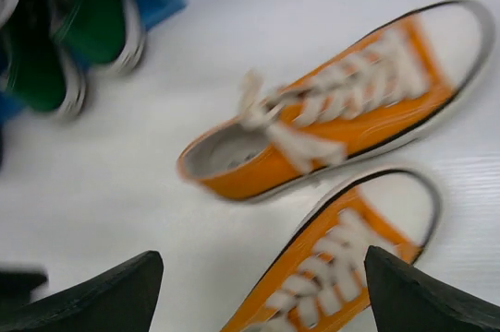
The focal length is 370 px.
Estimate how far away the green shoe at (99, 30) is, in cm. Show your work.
Real size ~ 8.6 cm
Edge pixels: (52, 30), (144, 30)
Size in the image = 144 - 52 = 92 px
Depth = focal length * real size / size in the image = 370 * 8.6 / 92 = 34.6 cm
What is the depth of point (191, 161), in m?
0.288
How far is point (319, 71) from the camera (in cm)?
25.6
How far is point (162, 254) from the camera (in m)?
0.362
